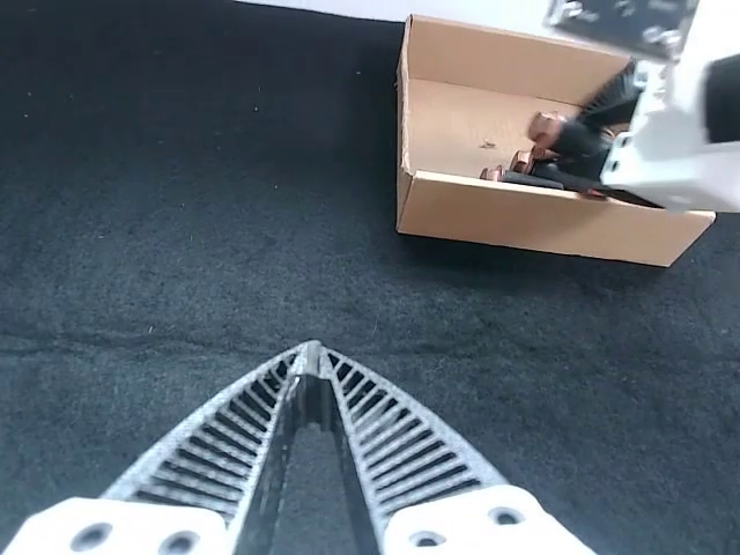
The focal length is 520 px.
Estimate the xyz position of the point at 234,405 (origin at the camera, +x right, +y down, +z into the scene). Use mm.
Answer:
(-24, 27, 103)

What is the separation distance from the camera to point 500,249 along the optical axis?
9.97 inches

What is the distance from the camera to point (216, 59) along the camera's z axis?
0.299 meters

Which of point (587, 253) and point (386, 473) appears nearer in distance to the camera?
point (386, 473)

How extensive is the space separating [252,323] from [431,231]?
0.315 feet

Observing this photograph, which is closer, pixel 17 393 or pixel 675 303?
pixel 17 393

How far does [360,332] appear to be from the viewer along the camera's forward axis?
0.676 ft

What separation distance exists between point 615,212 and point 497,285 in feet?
0.207

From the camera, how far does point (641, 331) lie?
23.5cm

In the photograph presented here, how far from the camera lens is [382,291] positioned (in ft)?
0.724

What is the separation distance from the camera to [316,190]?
25.0cm

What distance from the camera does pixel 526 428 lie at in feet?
0.638

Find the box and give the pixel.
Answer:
(544, 221)

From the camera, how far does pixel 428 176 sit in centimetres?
22.6

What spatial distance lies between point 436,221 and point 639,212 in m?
0.092

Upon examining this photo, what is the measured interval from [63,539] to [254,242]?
16.2cm

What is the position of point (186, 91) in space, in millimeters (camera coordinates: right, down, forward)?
(-90, -93, 276)
